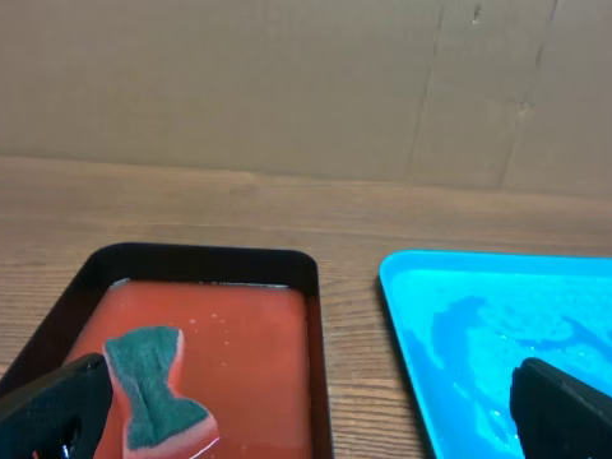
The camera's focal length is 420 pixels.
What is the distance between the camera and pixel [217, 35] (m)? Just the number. 0.534
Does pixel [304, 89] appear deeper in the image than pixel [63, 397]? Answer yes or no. yes
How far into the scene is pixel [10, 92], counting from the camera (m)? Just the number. 0.570
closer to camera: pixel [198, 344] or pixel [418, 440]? pixel [418, 440]
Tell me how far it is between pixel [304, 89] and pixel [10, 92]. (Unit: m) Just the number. 0.403
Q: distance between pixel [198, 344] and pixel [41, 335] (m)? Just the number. 0.103
